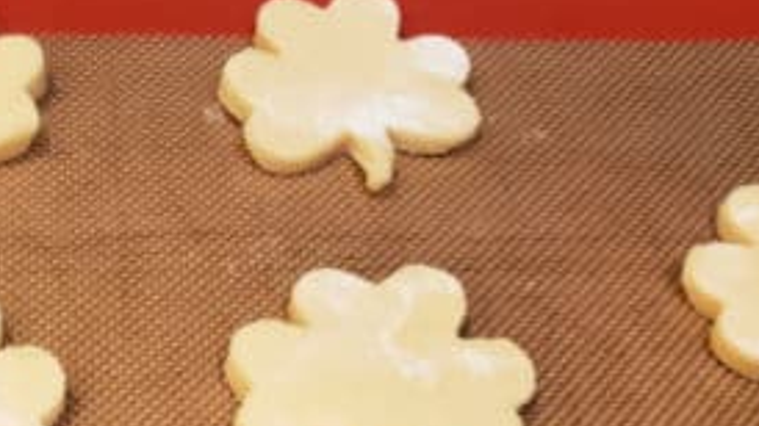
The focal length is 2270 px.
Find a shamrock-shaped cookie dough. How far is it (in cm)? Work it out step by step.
Location: (378, 383)
Edges: (228, 366), (527, 399)
Apparent size = √((527 − 228)² + (399 − 366)²) = 301 px
Physical size ≈ 6.9 cm
Distance from the camera = focal length × physical size ÷ apparent size = 2270 × 6.9 ÷ 301 = 52.0 cm
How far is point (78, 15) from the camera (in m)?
0.587
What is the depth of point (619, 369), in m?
0.537
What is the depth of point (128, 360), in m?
0.533
